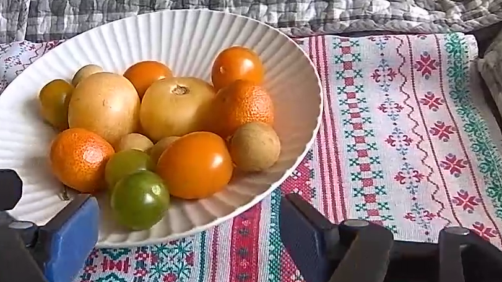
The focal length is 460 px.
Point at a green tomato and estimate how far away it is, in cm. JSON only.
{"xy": [140, 200], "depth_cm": 20.2}
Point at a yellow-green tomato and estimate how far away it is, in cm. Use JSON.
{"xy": [54, 101], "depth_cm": 28.9}
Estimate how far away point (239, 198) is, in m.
0.210
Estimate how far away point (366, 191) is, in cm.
23.9
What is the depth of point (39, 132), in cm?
29.3
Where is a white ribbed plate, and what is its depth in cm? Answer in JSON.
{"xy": [192, 23], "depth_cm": 34.7}
